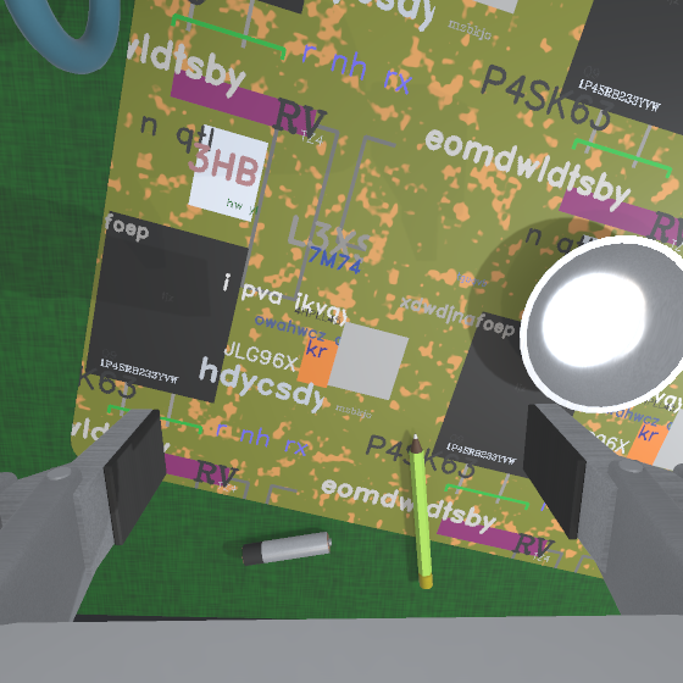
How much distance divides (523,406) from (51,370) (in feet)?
0.739

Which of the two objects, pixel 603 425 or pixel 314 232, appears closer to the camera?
pixel 314 232

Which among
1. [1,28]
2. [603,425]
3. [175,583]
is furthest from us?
[175,583]

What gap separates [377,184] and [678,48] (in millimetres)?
133

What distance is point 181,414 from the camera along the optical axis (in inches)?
10.09

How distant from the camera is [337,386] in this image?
254 mm

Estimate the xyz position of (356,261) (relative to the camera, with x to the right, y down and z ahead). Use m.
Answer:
(0.007, -0.036, 0.237)

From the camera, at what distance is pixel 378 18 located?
0.210 metres

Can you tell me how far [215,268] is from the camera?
0.237 m

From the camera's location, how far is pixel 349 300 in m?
0.242

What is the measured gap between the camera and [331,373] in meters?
0.252

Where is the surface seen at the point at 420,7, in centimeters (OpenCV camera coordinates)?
(3.1, -13.1, 21.0)

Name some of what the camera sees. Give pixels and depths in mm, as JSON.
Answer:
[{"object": "pencil", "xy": [421, 514], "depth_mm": 268}, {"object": "battery", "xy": [286, 548], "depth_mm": 269}, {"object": "bowl", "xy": [606, 325], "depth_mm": 245}]

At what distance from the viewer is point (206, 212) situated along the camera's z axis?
230 mm

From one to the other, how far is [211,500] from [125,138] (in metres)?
0.174

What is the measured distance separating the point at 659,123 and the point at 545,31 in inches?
2.45

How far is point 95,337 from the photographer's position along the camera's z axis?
24.4 centimetres

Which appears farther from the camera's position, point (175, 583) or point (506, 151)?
point (175, 583)
